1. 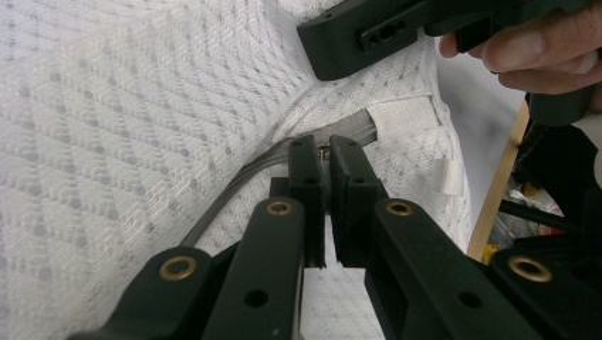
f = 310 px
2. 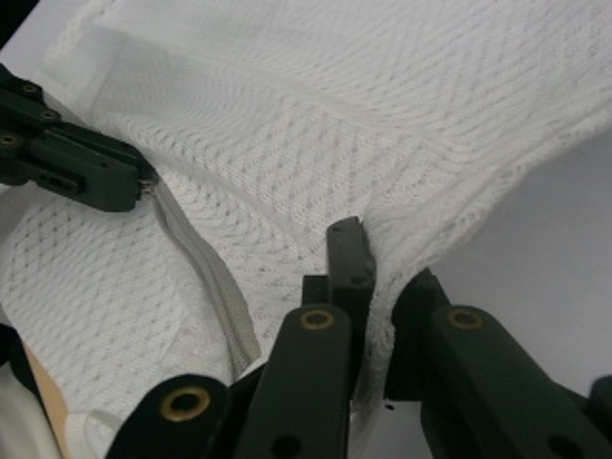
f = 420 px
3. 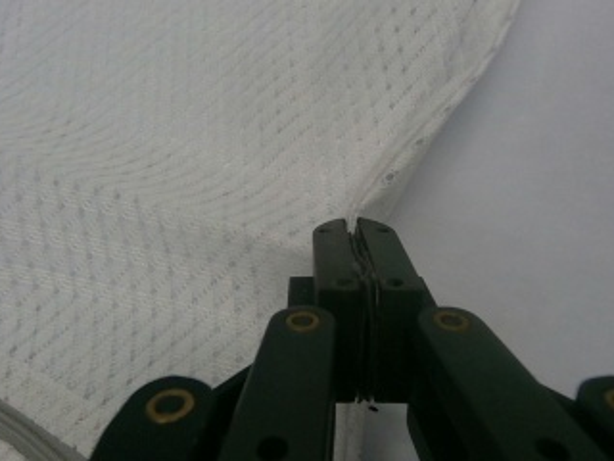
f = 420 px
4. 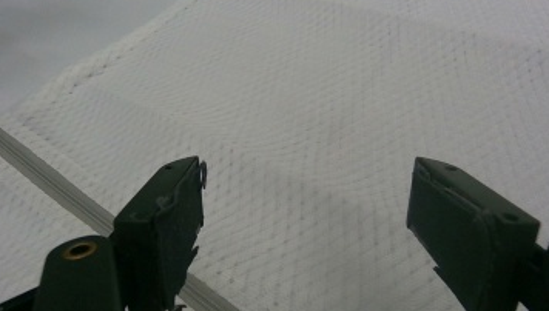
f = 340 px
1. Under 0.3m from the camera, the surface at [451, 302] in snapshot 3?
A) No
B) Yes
B) Yes
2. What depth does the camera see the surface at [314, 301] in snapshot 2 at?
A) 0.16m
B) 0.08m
B) 0.08m
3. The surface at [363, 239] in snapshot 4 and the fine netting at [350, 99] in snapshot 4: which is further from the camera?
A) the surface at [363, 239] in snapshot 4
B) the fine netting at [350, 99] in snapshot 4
B) the fine netting at [350, 99] in snapshot 4
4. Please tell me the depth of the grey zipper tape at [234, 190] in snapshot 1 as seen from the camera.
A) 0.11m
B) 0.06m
A) 0.11m
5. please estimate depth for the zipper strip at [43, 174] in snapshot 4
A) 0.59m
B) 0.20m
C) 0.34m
B) 0.20m
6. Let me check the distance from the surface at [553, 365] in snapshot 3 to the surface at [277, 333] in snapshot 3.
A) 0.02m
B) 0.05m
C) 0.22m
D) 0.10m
D) 0.10m
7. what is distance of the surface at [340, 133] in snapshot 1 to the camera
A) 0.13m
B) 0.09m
A) 0.13m
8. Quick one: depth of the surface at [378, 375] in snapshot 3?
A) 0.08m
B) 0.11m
A) 0.08m
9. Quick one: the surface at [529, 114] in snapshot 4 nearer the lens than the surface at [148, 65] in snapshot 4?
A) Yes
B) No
A) Yes
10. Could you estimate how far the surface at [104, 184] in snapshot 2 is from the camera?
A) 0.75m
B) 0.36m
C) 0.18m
C) 0.18m
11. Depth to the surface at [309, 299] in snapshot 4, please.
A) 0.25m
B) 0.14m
B) 0.14m
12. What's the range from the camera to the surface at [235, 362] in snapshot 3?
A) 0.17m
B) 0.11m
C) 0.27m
B) 0.11m
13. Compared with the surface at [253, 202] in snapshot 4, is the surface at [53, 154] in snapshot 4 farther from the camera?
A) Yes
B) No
A) Yes
